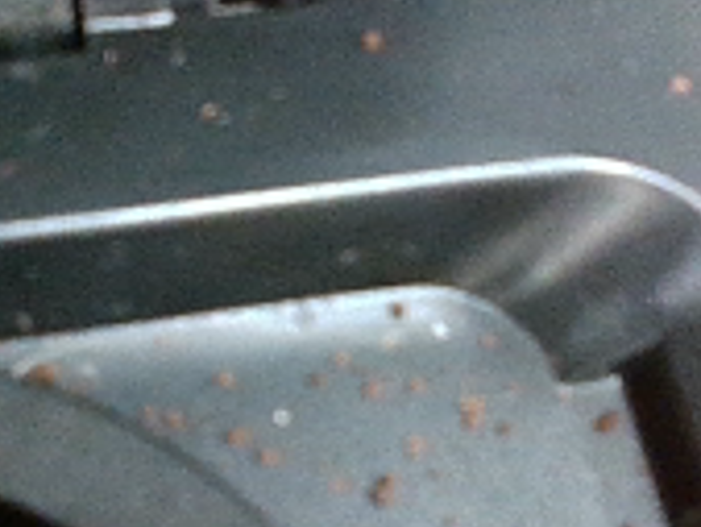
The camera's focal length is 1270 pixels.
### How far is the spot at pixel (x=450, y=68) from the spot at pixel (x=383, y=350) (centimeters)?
1.6

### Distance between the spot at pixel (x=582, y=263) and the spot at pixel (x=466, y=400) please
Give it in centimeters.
1.0

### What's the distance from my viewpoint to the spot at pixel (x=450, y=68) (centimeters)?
6.9

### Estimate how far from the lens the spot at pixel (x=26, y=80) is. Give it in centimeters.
6.5

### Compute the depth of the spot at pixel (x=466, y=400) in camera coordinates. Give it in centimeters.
7.1

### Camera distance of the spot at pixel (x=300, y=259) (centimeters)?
6.9

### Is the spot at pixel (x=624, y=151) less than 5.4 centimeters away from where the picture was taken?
no

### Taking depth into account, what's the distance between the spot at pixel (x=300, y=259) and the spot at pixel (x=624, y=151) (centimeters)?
1.8

